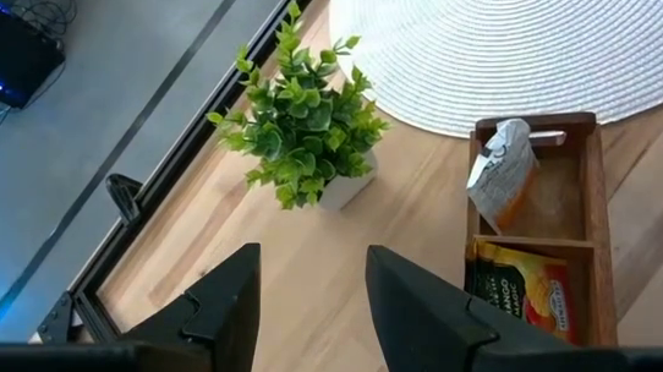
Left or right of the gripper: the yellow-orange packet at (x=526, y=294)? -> right
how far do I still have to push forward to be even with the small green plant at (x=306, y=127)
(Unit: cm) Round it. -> 17 cm
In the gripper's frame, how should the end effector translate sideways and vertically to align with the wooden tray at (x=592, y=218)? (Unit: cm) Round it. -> right: 19 cm, down: 4 cm
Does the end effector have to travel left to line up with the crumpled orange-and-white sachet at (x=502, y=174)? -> no
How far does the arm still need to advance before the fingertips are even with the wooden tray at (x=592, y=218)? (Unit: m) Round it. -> 0.14 m
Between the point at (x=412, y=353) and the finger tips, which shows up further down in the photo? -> the point at (x=412, y=353)
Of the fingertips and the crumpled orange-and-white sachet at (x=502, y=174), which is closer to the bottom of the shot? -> the fingertips
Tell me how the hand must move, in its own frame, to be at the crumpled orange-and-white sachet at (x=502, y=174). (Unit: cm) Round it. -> right: 13 cm, down: 2 cm, forward: 15 cm
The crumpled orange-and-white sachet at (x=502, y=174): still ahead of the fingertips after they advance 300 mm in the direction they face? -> no
